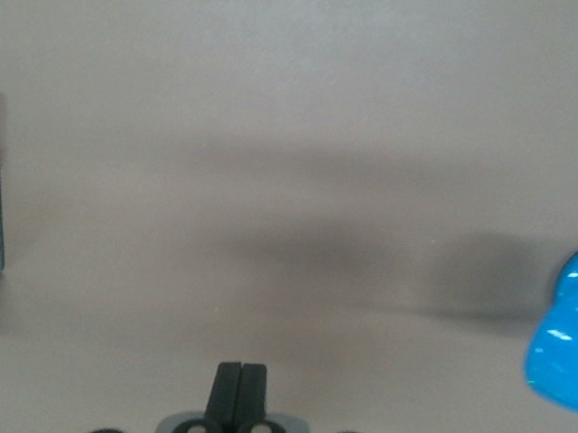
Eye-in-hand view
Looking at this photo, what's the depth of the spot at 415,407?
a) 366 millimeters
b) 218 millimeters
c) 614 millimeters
c) 614 millimeters
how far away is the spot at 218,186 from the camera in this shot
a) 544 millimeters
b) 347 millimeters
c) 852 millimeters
a) 544 millimeters
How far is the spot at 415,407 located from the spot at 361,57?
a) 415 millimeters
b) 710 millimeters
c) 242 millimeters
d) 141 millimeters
a) 415 millimeters
